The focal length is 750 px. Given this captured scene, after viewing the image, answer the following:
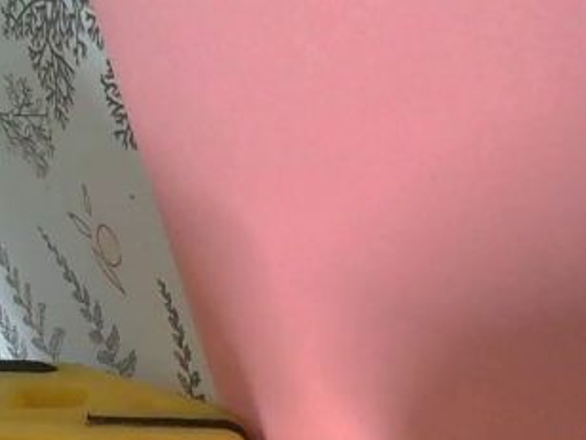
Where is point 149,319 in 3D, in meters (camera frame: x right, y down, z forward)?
(-0.023, 0.016, 0.123)

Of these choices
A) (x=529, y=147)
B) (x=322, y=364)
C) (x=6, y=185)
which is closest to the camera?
(x=529, y=147)

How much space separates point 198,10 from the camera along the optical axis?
9.0 cm

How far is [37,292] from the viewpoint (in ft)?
0.528

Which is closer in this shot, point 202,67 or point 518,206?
point 518,206

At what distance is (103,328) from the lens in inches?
5.45

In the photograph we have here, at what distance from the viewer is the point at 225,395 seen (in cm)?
10.9

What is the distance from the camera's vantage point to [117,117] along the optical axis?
113 mm

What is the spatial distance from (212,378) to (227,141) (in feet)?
0.128

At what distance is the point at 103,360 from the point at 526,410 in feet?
0.316

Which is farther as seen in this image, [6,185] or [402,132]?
[6,185]

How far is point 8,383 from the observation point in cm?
11.5

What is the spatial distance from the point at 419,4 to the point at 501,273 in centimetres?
2.4

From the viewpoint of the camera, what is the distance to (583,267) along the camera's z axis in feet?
0.192

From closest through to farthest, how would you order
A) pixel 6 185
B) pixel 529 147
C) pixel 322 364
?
pixel 529 147 → pixel 322 364 → pixel 6 185

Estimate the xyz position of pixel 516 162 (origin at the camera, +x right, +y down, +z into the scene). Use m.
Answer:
(0.019, -0.005, 0.061)

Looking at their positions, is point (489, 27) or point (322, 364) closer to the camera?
point (489, 27)

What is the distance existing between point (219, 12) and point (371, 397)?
0.152 feet

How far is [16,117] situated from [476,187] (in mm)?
103

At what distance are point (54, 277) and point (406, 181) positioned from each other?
0.099 meters

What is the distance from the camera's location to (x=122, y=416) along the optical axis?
0.104 m

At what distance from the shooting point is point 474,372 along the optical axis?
7.0 centimetres

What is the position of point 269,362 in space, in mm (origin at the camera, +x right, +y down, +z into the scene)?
(-3, 19, 97)
